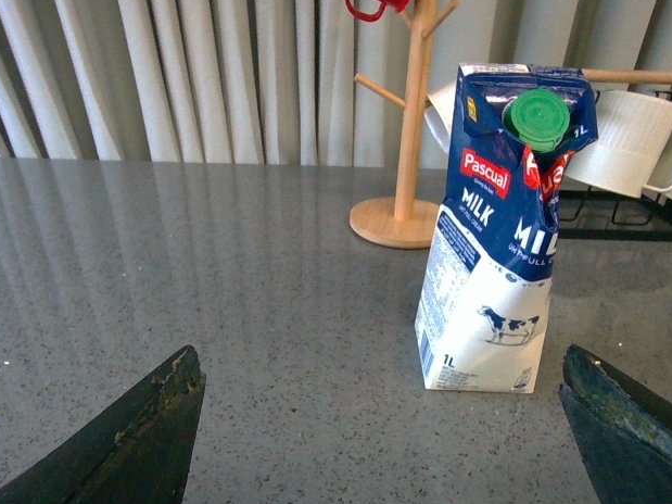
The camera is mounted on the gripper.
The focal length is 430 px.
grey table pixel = (204, 277)
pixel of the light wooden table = not found
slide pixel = not in this picture
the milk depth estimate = 238 mm
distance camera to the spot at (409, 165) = 484 mm
